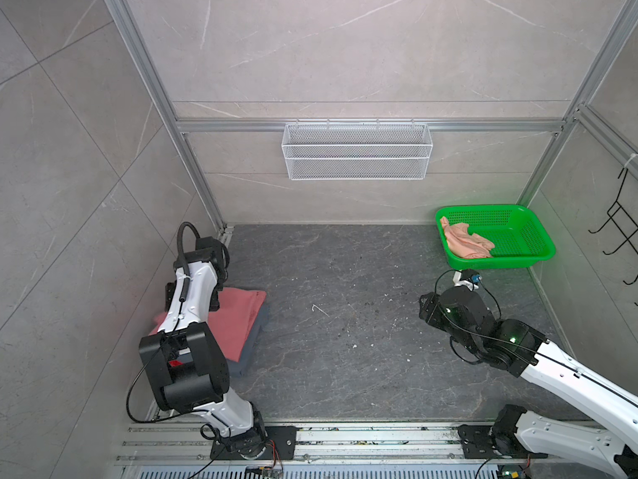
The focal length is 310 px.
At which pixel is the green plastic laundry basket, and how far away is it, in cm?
(476, 237), 115.4 cm
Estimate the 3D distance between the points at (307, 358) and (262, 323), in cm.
17.7
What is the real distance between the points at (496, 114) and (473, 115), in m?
0.063
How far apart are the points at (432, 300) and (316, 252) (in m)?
0.576
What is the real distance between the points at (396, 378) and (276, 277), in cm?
51.8
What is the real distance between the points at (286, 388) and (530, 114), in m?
1.076
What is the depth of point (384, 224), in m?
1.228
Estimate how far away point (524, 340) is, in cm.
50.2
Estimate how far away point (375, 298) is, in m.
1.019
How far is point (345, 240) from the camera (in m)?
1.179
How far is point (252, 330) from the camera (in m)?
0.882
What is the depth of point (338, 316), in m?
0.973
